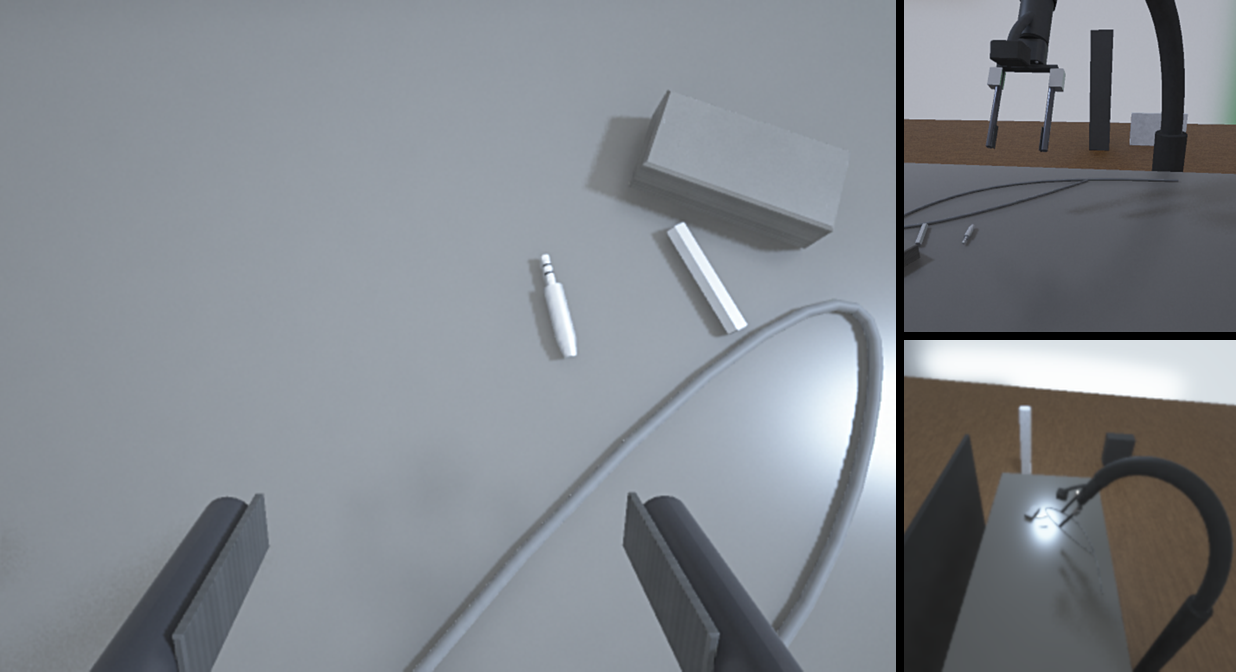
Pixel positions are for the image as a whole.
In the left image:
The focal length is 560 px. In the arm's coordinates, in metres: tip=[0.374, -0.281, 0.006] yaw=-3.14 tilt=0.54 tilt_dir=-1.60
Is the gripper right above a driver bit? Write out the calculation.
Driver bit: pixel (706, 279)
Spot straight below the gripper: (440, 501)
Offset right in the picture: about 0.106 m
Offset up in the picture: about 0.085 m
Picture right, in the arm's axes = (cos(yaw), sin(yaw)) = (cos(-3.14), sin(-3.14)) = (-1.000, -0.002)
Picture up, in the arm's axes = (-sin(yaw), cos(yaw)) = (0.002, -1.000)
Move = offset right * picture right + offset up * picture up = 0.106 * (-1.000, -0.002) + 0.085 * (0.002, -1.000) = (-0.106, -0.085) m
New position = tip + move = (0.374, -0.281) + (-0.106, -0.085) = (0.268, -0.366) m
Length of the move = sqrt((-0.106)^2 + (-0.085)^2) = 0.136 m
Lined up (within 0.02 m)? 0.136 >= 0.02, so no
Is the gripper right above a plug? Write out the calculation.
Plug: pixel (559, 311)
Spot straight below the gripper: (440, 501)
Offset right in the picture: about 0.046 m
Offset up in the picture: about 0.071 m
Picture right, in the arm's axes = (cos(yaw), sin(yaw)) = (cos(-3.14), sin(-3.14)) = (-1.000, -0.002)
Picture up, in the arm's axes = (-sin(yaw), cos(yaw)) = (0.002, -1.000)
Move = offset right * picture right + offset up * picture up = 0.046 * (-1.000, -0.002) + 0.071 * (0.002, -1.000) = (-0.046, -0.071) m
New position = tip + move = (0.374, -0.281) + (-0.046, -0.071) = (0.328, -0.352) m
Length of the move = sqrt((-0.046)^2 + (-0.071)^2) = 0.085 m
Lined up (within 0.02 m)? 0.085 >= 0.02, so no
